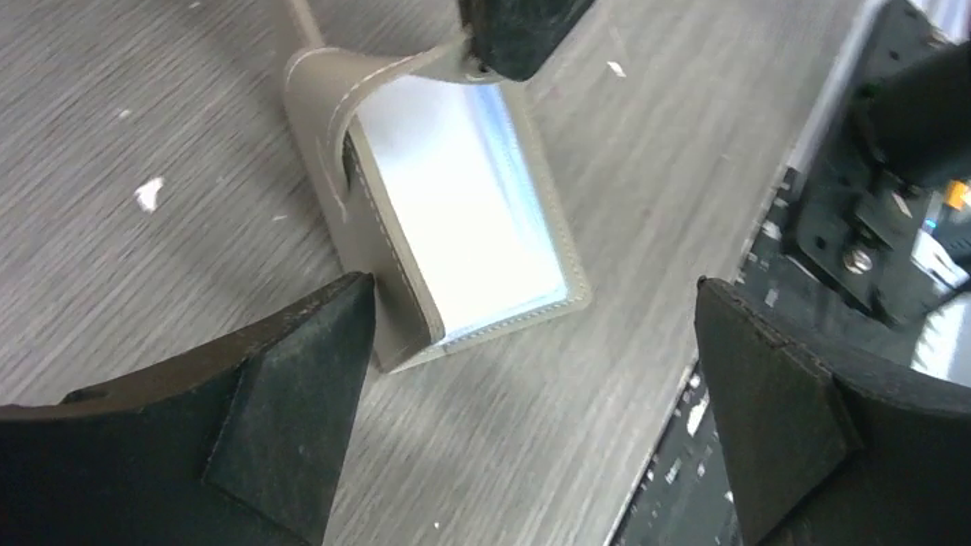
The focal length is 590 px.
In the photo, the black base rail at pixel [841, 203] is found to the right of the gripper.
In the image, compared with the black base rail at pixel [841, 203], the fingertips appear lower.
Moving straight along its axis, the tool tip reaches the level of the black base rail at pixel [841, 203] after 10.8 centimeters.
